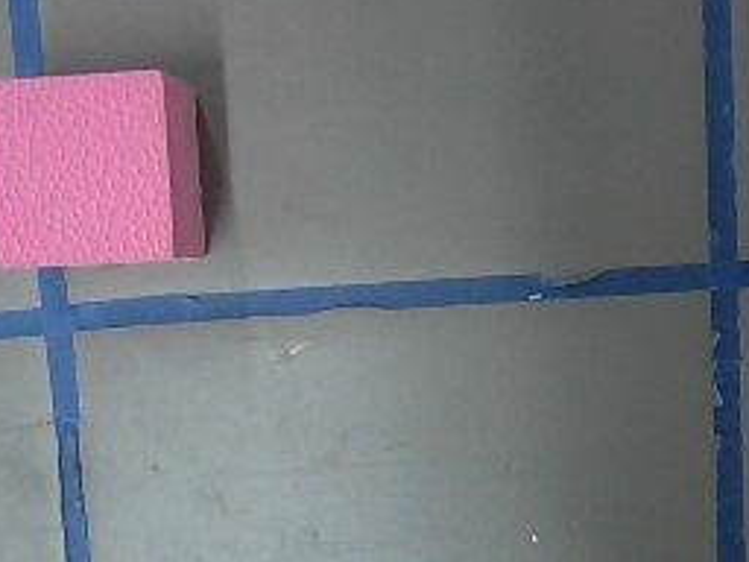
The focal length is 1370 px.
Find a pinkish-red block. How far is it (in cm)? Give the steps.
Pixel: (89, 156)
Edges: (85, 74), (96, 264)
Apparent size = √((96 − 85)² + (264 − 74)²) = 190 px
Actual size ≈ 5.9 cm
Depth = focal length × actual size ÷ apparent size = 1370 × 5.9 ÷ 190 = 42.5 cm
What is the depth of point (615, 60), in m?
0.477
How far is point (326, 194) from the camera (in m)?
0.488
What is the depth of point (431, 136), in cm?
48.4
